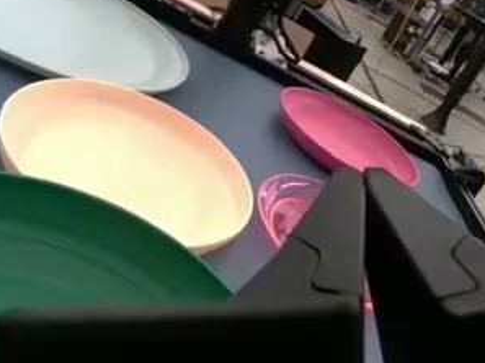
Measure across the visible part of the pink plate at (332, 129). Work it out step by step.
Actual size ≈ 19.2 cm
Edges: (281, 98), (412, 185)
Size in the image = √((412 − 281)² + (185 − 98)²) = 157 px
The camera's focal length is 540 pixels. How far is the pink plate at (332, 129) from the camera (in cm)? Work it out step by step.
Distance = focal length × actual size ÷ size in the image = 540 × 19.2 ÷ 157 = 66.0 cm
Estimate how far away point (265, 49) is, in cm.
76.4
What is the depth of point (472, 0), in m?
4.549
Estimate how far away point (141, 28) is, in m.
0.611
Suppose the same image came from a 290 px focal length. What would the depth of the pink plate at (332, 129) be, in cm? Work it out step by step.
Distance = focal length × actual size ÷ size in the image = 290 × 19.2 ÷ 157 = 35.5 cm
